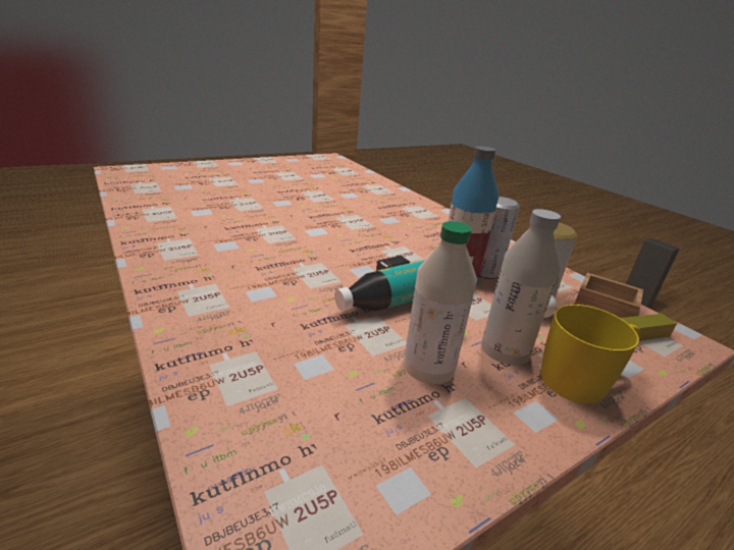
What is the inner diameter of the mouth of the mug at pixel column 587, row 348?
8.5 centimetres.
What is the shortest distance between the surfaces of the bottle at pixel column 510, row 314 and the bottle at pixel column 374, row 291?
10.0 centimetres.
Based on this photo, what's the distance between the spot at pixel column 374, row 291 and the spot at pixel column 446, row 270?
17.0 centimetres.
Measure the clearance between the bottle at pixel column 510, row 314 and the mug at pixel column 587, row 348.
1.1 centimetres.
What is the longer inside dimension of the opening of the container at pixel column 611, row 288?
7.1 centimetres.
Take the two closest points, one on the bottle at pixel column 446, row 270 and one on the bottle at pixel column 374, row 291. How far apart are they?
8.0 centimetres.
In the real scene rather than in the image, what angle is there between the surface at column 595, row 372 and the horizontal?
87°.
